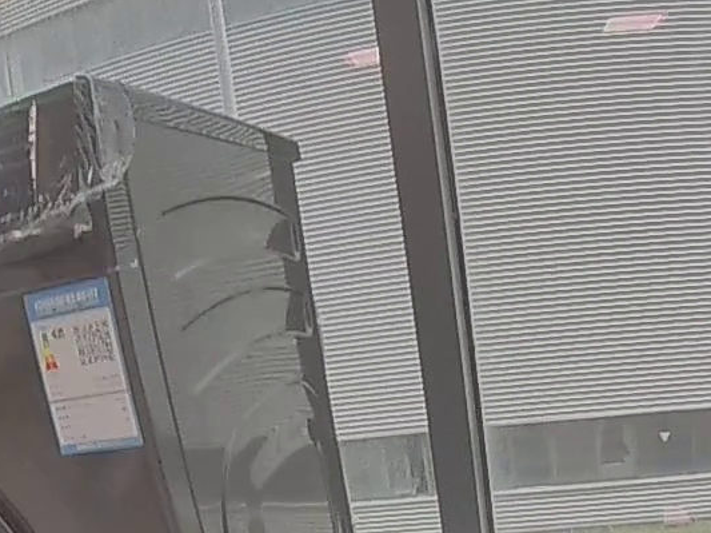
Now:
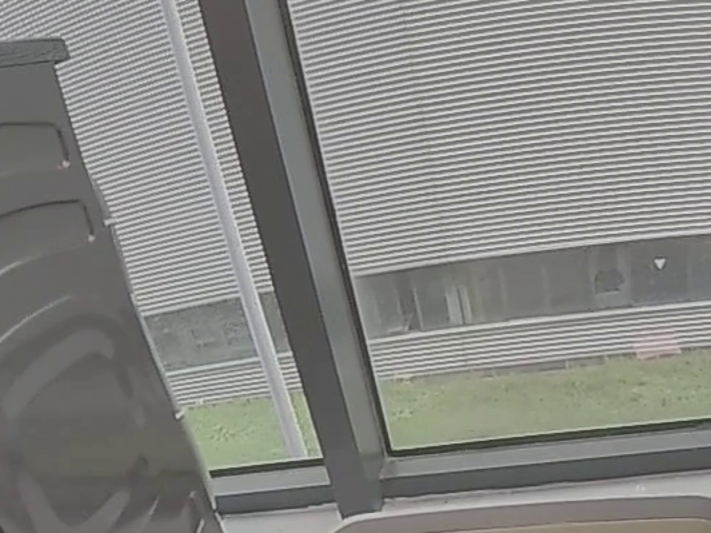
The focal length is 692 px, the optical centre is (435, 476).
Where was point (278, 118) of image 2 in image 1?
[450, 251]
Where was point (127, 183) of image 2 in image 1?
hidden
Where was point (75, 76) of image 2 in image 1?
hidden
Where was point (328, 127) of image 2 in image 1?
[481, 267]
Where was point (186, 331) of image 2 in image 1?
hidden
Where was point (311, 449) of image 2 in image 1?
out of view
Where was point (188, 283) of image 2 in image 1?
hidden
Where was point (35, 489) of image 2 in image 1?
out of view
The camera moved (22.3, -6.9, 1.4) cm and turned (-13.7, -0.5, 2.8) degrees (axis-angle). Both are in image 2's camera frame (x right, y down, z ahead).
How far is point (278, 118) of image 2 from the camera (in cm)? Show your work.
Match in image 1: (450, 251)
Lens distortion: too large to triangulate
Estimated depth ~ 87.1 cm
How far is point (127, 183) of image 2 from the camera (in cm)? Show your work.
Match in image 1: hidden, so can't triangulate
Estimated depth ~ 102.6 cm
